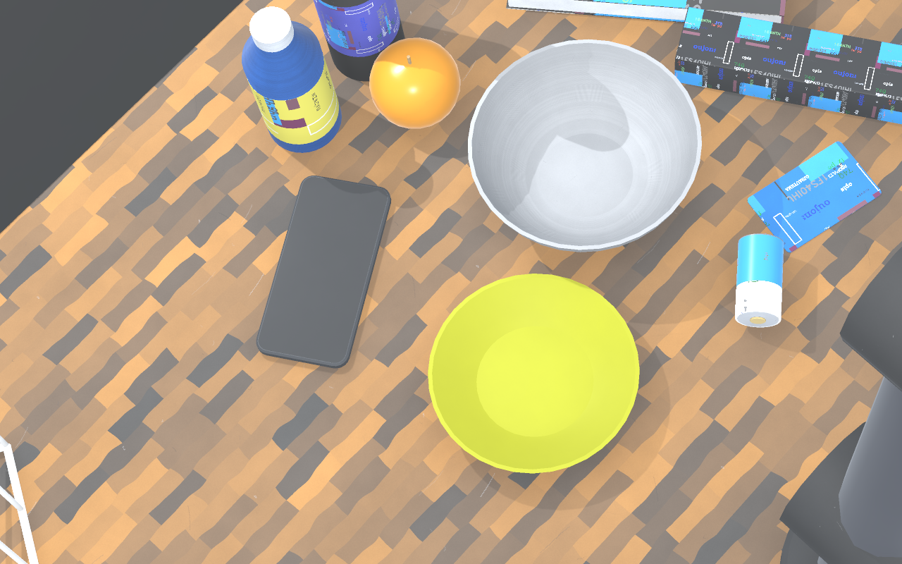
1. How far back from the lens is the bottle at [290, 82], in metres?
1.44
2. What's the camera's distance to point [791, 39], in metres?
1.50
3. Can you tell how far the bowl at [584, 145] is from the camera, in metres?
1.52
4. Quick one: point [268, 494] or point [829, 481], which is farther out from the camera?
point [268, 494]
